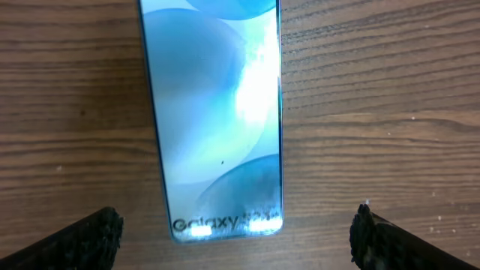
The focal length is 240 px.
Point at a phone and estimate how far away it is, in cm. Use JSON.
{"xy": [212, 37], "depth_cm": 13.2}
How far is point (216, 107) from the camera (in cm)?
14.2
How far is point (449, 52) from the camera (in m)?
0.159
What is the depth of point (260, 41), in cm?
13.7
